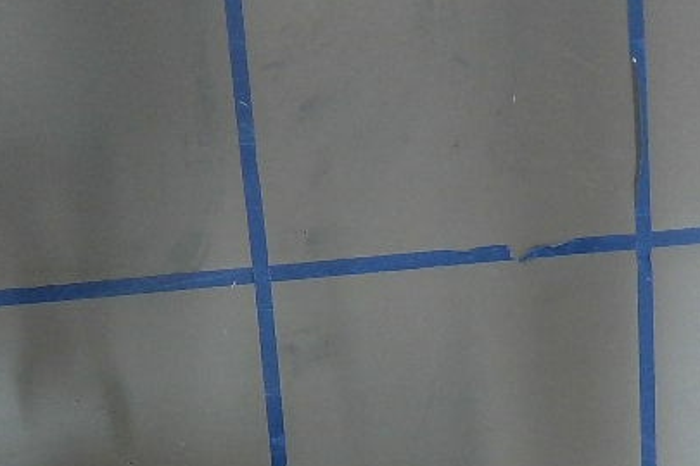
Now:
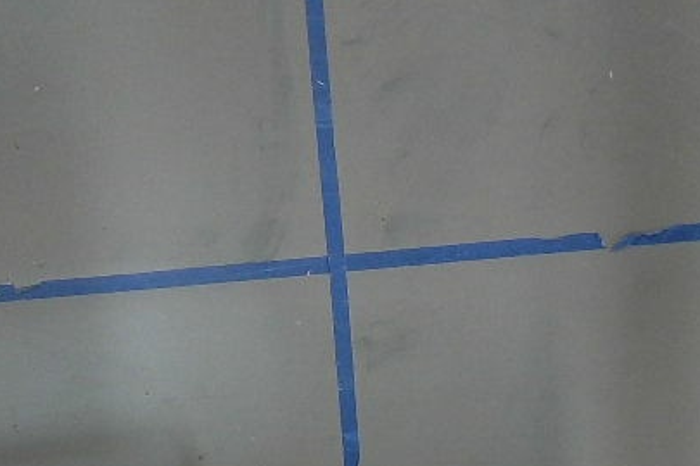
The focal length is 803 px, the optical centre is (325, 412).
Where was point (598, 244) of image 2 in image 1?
[507, 255]
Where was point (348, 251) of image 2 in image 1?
[271, 262]
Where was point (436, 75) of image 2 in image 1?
[352, 96]
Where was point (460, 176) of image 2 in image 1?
[377, 192]
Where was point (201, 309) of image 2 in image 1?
[130, 319]
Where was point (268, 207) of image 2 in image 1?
[195, 221]
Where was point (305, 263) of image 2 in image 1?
[231, 273]
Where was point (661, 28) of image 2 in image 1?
[559, 56]
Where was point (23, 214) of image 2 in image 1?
out of view
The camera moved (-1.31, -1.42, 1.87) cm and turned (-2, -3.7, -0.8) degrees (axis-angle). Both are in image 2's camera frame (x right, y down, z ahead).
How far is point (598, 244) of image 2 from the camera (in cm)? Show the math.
Same point in image 1: (507, 255)
Lens distortion: small
Without the rotation = (507, 255) rotated by (2, 3.7, 0.8) degrees = (566, 226)
Parallax in x = 566 − 598 = -32 px
Pixels from centre = 566 − 325 = 241 px
Depth = (focal length × move right − pixels from centre × move ahead) / parallax = (803 × (-1.31) − 241 × 1.87) / (-32) = (-1051.93 − 450.67) / (-32) = -1502.6 / (-32) = 47.0 cm
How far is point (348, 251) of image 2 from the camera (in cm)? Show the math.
Same point in image 1: (271, 262)
Lens distortion: small
Without the rotation = (271, 262) rotated by (2, 3.7, 0.8) degrees = (325, 233)
Parallax in x = 325 − 348 = -23 px
Pixels from centre = 325 − 325 = 0 px
Depth = (focal length × move right − pixels from centre × move ahead) / parallax = (803 × (-1.31) − 0 × 1.87) / (-23) = (-1051.93 − 0) / (-23) = -1051.93 / (-23) = 45.7 cm
